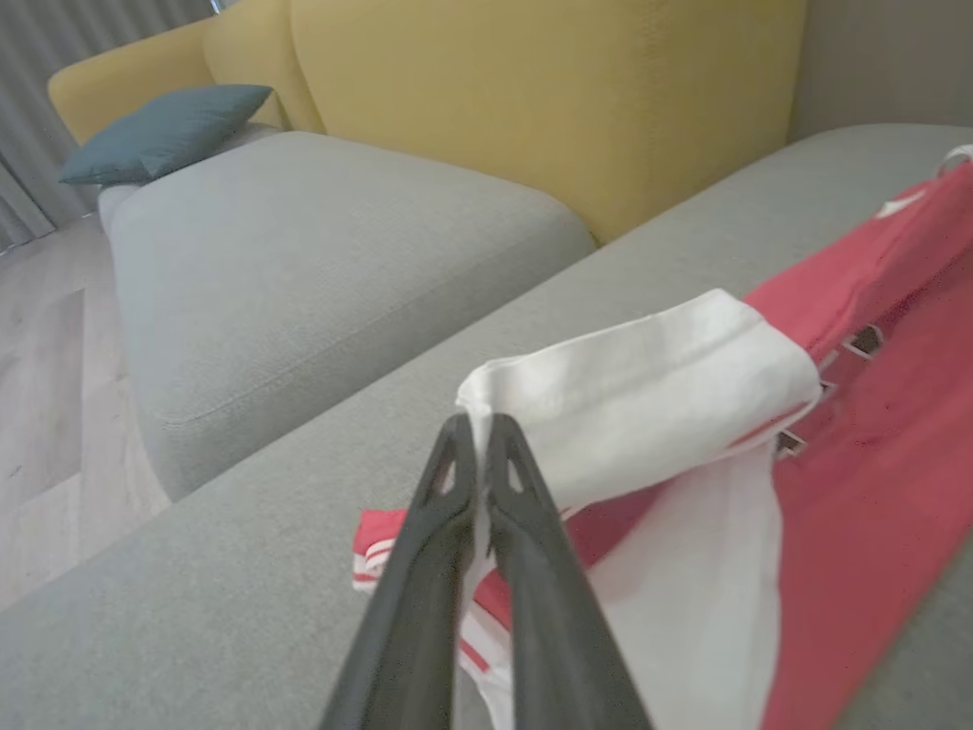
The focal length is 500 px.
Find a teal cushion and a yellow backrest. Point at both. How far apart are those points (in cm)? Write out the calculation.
Teal cushion: pixel (164, 126), depth: about 128.3 cm
Yellow backrest: pixel (539, 92), depth: about 62.0 cm
Difference across the image: about 96.7 cm
Depth difference = 128.3 - 62.0 = 66.3 cm
Straight-line distance = sqrt(difference across the image^2 + depth difference^2) = sqrt(96.7^2 + 66.3^2) = 117.2 cm
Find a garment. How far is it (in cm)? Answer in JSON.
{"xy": [894, 457], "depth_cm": 20.4}
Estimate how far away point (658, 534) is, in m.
0.194
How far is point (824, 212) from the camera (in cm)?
38.4
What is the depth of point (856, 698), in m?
0.159
